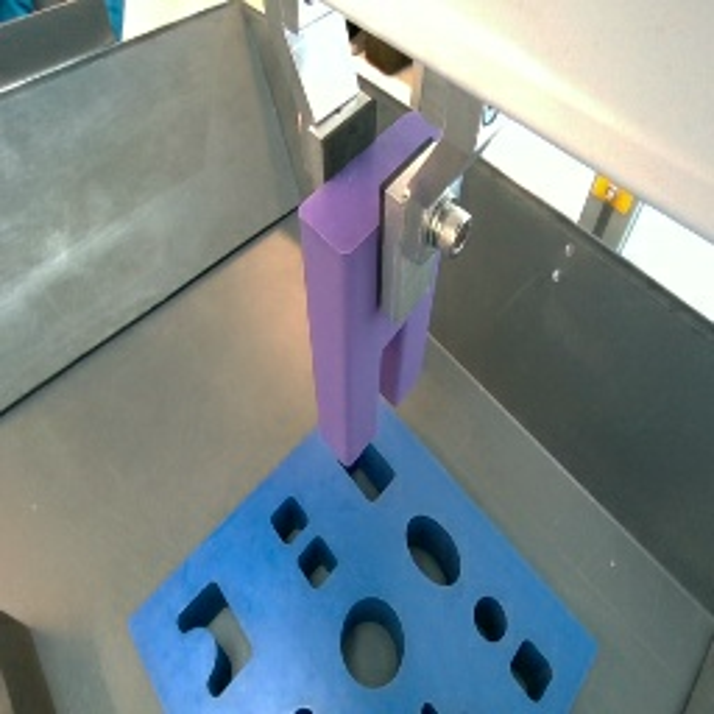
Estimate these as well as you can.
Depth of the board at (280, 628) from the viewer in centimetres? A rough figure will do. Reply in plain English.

About 30 centimetres from the camera.

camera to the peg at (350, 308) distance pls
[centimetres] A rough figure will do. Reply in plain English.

Around 13 centimetres.

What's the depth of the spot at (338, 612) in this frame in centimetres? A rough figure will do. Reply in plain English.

Close to 30 centimetres.

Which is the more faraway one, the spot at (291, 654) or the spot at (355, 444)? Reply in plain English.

The spot at (291, 654) sits farther back.

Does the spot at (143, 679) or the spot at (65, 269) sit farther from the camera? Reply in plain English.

The farther one is the spot at (65, 269).

